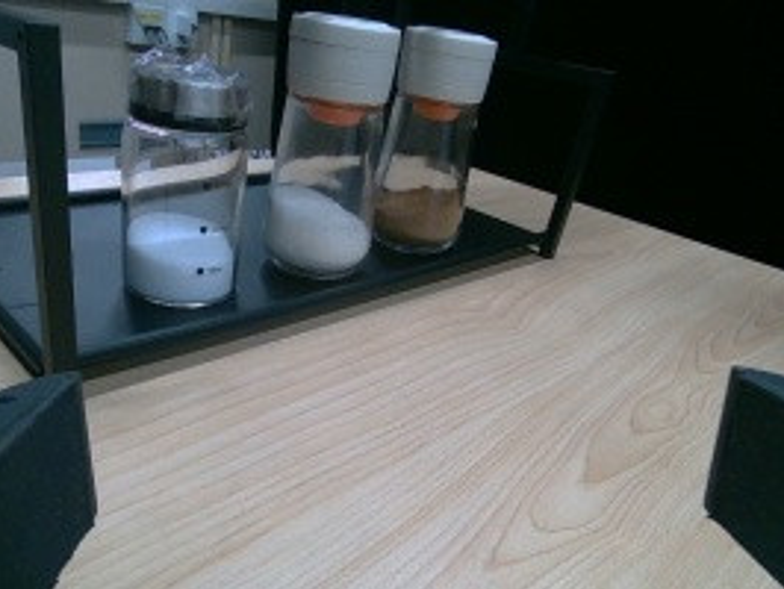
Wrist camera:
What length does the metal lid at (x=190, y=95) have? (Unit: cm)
About 5.4 cm
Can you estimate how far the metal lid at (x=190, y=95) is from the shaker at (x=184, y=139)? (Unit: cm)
About 2.1 cm
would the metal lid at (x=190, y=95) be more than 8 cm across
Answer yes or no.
No
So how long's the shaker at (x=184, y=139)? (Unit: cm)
About 11.9 cm
